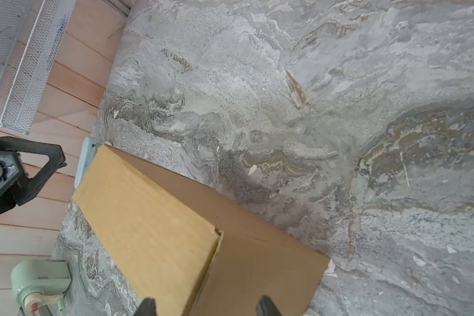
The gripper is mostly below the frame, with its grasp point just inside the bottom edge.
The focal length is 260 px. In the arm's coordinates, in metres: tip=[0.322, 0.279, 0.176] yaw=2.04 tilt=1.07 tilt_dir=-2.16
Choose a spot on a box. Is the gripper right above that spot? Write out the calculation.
Box: at (198, 254)
Spot straight below the gripper: (341, 298)
Gap right in the picture ≈ -0.015 m
Gap up in the picture ≈ 0.021 m
Picture right, in the arm's axes = (cos(yaw), sin(yaw)) = (cos(2.04), sin(2.04)) = (-0.452, 0.892)
Picture up, in the arm's axes = (-sin(yaw), cos(yaw)) = (-0.892, -0.452)
Move = gap right · picture right + gap up · picture up = -0.015 · (-0.452, 0.892) + 0.021 · (-0.892, -0.452) = (-0.012, -0.023) m
Target = tip + move = (0.322, 0.279) + (-0.012, -0.023) = (0.310, 0.256) m
Length of the move = √((-0.012)² + (-0.023)²) = 0.026 m
Lined up (within 0.02 m)? 0.026 ≥ 0.02, so no
